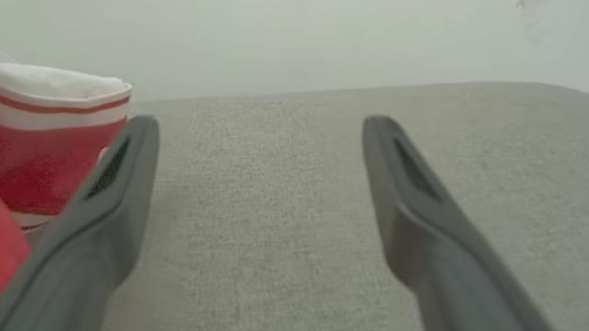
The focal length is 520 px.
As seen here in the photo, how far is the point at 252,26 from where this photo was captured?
583mm

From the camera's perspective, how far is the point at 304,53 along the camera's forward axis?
2.001 feet

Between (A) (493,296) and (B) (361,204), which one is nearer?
(A) (493,296)

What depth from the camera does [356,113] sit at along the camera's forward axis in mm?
407

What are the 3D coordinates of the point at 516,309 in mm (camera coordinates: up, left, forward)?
(-18, -29, 71)

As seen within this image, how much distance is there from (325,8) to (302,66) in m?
0.076

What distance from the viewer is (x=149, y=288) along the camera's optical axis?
0.826ft

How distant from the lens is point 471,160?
350 millimetres

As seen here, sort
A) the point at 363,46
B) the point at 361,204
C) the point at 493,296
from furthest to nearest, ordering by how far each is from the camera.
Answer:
the point at 363,46 > the point at 361,204 > the point at 493,296

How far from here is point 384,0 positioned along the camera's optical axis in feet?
1.908

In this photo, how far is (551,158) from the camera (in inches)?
14.08

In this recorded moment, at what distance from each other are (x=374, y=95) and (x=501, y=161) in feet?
0.408

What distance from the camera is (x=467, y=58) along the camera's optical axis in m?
0.635

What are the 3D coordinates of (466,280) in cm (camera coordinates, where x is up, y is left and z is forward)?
(-1.6, -2.4, 7.5)

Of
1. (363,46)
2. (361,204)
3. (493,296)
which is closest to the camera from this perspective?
(493,296)

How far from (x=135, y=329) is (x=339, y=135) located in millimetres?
199

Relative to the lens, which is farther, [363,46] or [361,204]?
[363,46]

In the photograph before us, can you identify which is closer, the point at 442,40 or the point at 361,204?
the point at 361,204

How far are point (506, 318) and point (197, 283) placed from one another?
0.204 m

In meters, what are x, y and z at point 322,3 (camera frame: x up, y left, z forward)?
(0.187, -0.033, 0.576)

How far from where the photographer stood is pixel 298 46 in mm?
603

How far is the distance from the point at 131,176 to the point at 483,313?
0.059 m

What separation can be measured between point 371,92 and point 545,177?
0.524 feet
